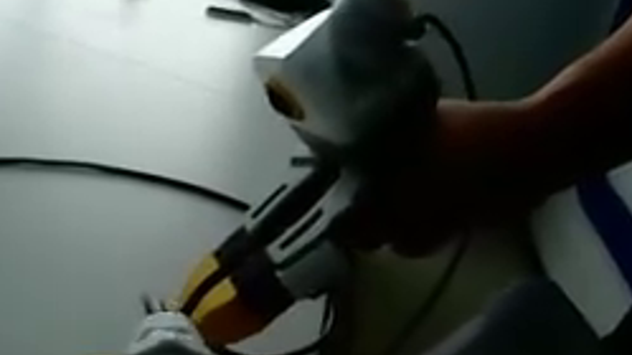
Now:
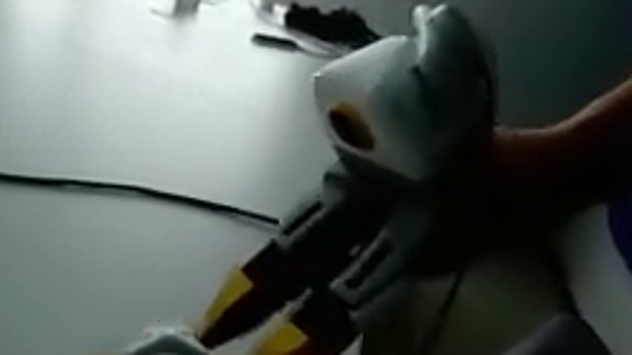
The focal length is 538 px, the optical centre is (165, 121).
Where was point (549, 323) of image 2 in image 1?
[516, 285]
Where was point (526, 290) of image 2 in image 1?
[494, 255]
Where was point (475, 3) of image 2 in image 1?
out of view
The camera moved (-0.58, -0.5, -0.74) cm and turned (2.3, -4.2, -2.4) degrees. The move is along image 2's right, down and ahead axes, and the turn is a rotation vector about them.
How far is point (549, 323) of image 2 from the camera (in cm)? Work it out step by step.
In image 1: (516, 285)
Lens distortion: too large to triangulate
Depth ≈ 23.5 cm
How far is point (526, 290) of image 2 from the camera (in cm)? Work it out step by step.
In image 1: (494, 255)
Lens distortion: too large to triangulate
Depth ≈ 188.4 cm
